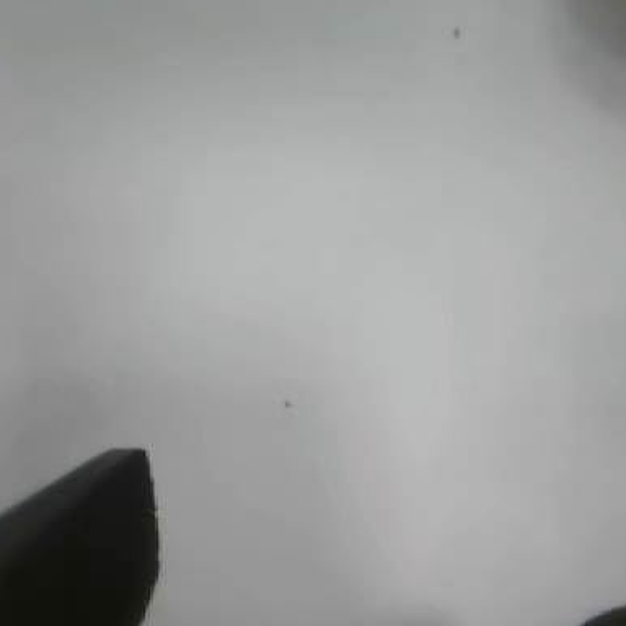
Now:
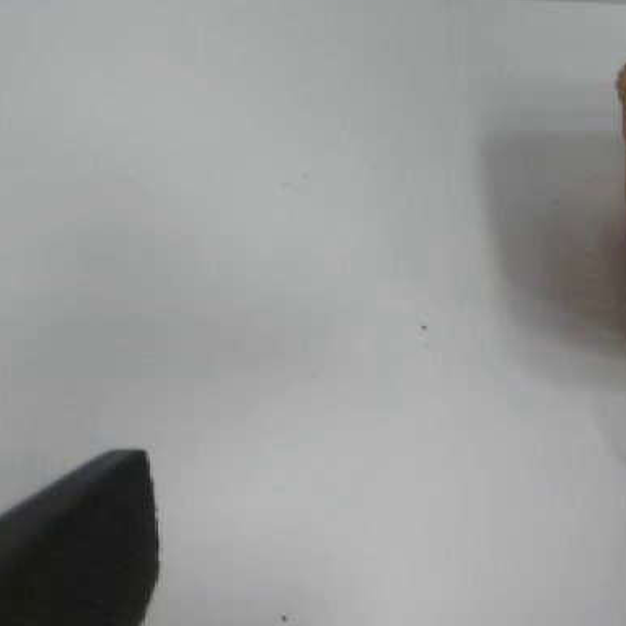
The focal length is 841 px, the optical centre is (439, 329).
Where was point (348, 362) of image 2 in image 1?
[365, 80]
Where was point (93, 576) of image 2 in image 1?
on the gripper
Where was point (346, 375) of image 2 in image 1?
[363, 98]
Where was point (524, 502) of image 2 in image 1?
[572, 268]
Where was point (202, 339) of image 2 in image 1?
[182, 43]
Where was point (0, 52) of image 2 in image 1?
out of view
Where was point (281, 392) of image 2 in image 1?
[283, 119]
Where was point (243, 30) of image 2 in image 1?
out of view
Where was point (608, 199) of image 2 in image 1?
out of view
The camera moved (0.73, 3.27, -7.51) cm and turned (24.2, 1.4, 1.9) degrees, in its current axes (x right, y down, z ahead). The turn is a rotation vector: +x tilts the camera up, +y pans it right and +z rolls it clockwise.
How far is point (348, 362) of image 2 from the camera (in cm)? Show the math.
In image 1: (365, 80)
Lens distortion: small
With the camera's turn undone = (365, 80) rotated by (-24.2, -1.4, -1.9) degrees = (345, 445)
Disparity in y = 445 - 362 = 83 px
Pixels from centre = 445 - 329 = 116 px
Depth = (focal length * move down - pixels from centre * move ahead) / disparity = (841 * 3.27 - 116 * (-7.51)) / 83 = (2750.07 - (-871.16)) / 83 = 3621.23 / 83 = 43.6 cm
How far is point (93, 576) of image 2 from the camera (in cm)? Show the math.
In image 1: it moves with the camera, so can't triangulate
Estimated depth: about 10.3 cm
